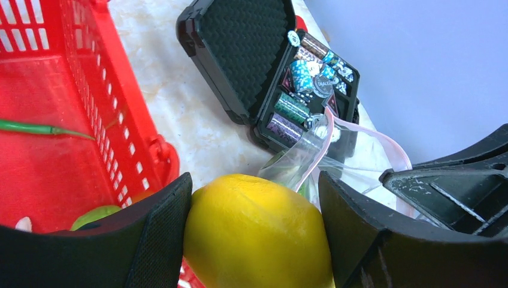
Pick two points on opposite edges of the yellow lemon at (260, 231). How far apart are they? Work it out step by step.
Physical size ≈ 6.4 cm
Edges: (184, 231), (324, 231)
Size in pixels = 324 - 184 = 140 px
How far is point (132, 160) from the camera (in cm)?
23.8
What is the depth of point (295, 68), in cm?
56.1
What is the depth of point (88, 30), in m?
0.240
